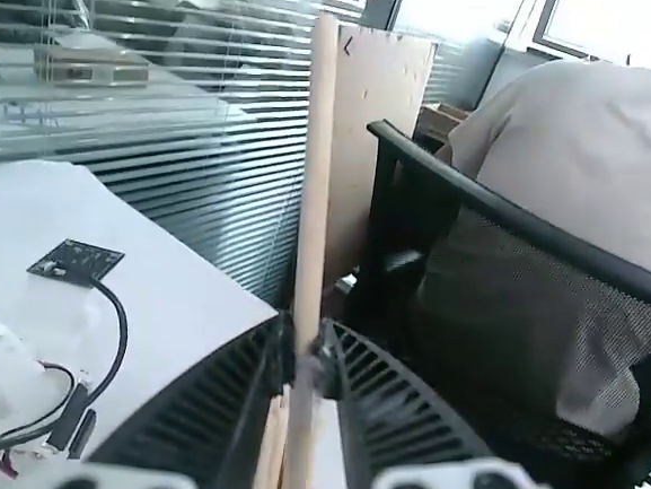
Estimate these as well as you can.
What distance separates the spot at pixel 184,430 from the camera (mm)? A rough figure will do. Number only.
91
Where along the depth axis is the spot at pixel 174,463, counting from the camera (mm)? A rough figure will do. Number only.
83
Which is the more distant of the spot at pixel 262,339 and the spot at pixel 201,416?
spot at pixel 262,339
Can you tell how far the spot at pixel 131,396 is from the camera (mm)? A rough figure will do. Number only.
431
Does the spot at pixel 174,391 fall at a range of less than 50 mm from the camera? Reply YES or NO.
NO
